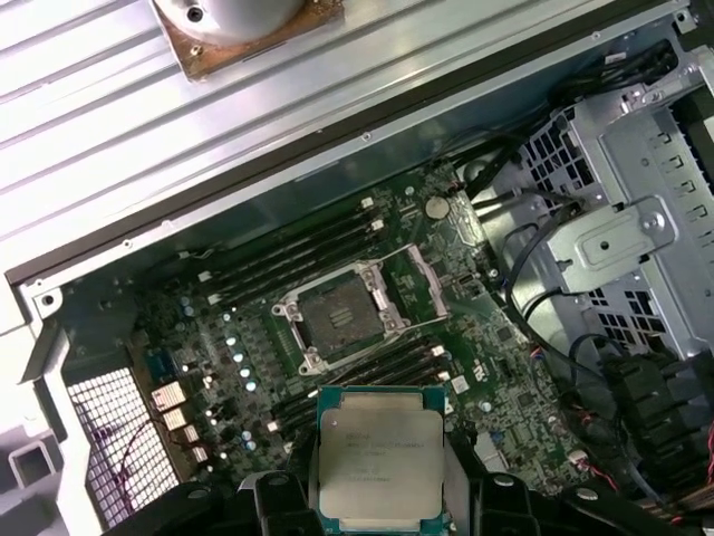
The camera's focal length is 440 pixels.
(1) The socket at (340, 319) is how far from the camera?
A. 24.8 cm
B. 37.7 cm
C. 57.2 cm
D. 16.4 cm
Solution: B.
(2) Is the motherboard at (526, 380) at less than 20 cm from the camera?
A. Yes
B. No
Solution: B.
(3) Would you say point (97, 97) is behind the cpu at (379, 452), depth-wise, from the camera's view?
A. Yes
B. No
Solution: A.
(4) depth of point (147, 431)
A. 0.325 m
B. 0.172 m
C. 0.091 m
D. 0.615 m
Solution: A.
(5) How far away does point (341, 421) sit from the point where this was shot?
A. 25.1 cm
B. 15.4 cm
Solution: B.
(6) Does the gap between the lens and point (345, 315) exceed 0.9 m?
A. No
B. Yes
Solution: A.
